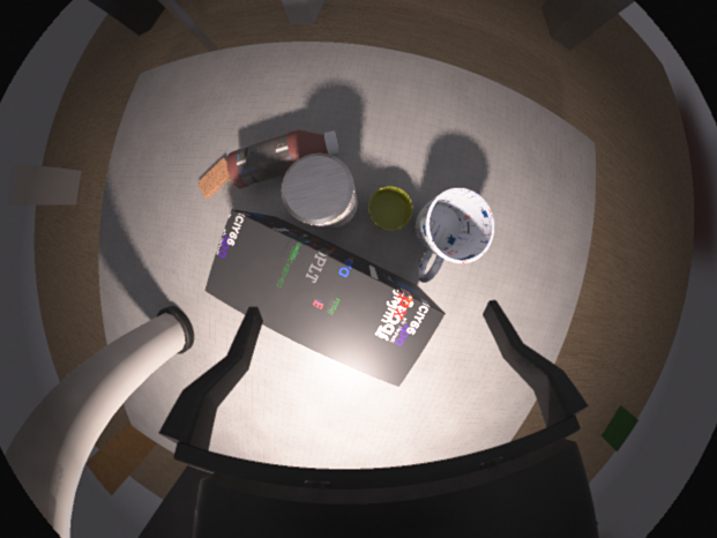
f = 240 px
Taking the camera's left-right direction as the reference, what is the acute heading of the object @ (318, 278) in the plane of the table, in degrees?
26

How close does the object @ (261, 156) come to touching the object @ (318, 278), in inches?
1.9

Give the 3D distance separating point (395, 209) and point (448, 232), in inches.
3.1

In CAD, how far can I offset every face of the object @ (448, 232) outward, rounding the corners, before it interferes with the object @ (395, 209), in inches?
0.3

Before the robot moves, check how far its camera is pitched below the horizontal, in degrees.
82

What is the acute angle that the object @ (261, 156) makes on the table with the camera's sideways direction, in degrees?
11

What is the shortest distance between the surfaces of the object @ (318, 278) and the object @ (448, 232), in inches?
0.4

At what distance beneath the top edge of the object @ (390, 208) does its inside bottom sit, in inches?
1.3

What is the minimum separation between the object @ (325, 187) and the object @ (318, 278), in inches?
0.6

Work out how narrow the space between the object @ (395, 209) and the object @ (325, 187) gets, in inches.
0.6

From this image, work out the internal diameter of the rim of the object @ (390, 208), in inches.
2.0

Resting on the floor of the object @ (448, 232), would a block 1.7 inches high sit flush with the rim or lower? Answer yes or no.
yes

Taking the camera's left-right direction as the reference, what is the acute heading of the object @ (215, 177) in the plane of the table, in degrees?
34

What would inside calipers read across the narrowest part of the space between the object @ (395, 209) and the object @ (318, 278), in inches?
1.8

